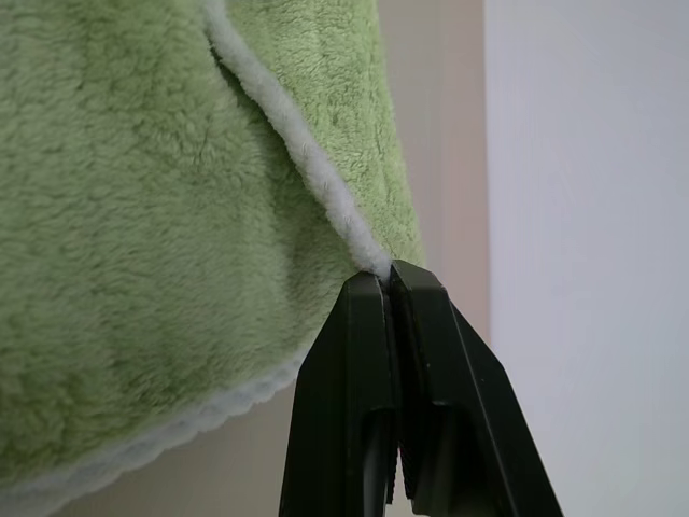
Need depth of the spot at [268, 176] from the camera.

Somewhere near 3.6 in.

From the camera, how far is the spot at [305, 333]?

Estimated at 4.0 in.

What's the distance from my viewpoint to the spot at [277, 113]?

That's 3.4 in.

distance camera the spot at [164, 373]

3.0 in or so.

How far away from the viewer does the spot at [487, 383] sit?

The depth is 2.5 in.

